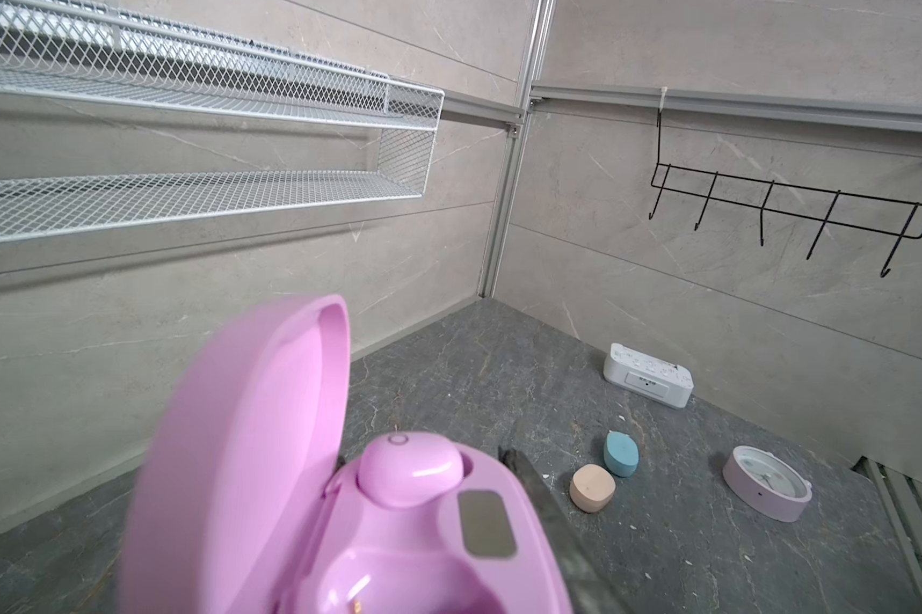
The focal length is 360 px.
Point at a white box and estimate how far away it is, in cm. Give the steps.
Position in the image: (661, 380)
Endpoints: (641, 394), (655, 358)
Span in pixels = √((655 - 641)² + (394 - 358)²) = 39 px
Real span ≈ 7.1 cm
Depth = focal length · real span / span in pixels = 360 · 7.1 / 39 = 65.5 cm
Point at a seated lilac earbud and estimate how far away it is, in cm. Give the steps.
Position in the image: (410, 465)
Endpoints: (357, 470), (463, 470)
Span in pixels = 463 - 357 = 106 px
Real span ≈ 2.1 cm
Depth = focal length · real span / span in pixels = 360 · 2.1 / 106 = 7.1 cm
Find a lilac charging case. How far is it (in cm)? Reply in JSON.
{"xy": [414, 532], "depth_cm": 6.1}
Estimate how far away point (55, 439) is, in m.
0.37
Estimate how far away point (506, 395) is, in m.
0.61
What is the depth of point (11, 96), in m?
0.28
